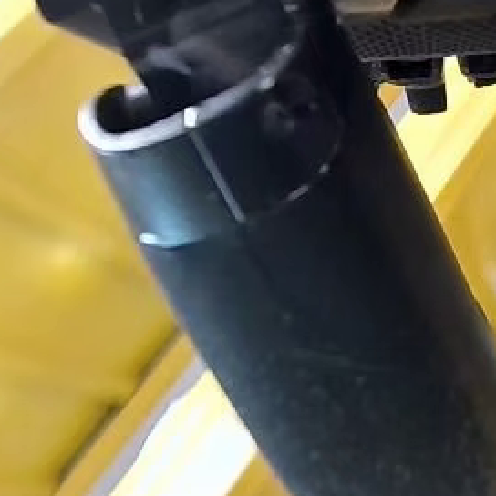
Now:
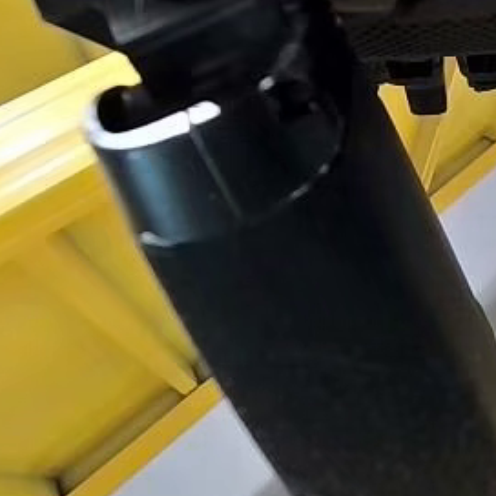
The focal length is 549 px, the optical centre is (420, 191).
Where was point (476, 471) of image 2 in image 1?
on the gripper
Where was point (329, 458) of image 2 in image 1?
on the gripper
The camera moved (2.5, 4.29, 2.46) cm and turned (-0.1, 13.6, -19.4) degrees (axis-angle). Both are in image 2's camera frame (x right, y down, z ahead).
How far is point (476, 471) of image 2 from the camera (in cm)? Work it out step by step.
In image 1: it moves with the camera, so can't triangulate
Estimated depth ~ 7.0 cm
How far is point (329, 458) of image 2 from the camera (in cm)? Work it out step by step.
In image 1: it moves with the camera, so can't triangulate
Estimated depth ~ 6.1 cm
